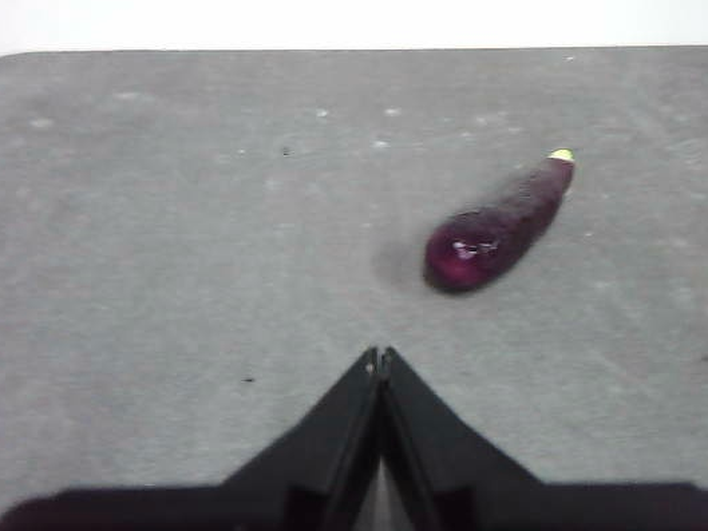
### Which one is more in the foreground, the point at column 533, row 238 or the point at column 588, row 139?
Measured from the camera, the closer of the point at column 533, row 238 and the point at column 588, row 139 is the point at column 533, row 238.

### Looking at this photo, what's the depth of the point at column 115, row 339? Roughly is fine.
The z-distance from the camera to the point at column 115, row 339 is 0.30 m.

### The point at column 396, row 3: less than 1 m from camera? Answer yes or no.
yes

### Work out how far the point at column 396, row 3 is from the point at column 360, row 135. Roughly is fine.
The estimated distance from the point at column 360, row 135 to the point at column 396, row 3 is 0.23 m.

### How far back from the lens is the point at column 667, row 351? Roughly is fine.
Relative to the camera, the point at column 667, row 351 sits at a depth of 0.29 m.

